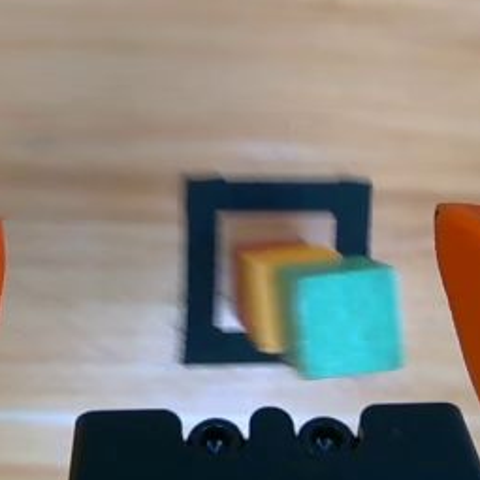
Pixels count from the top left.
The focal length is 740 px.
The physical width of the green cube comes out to 46 mm.
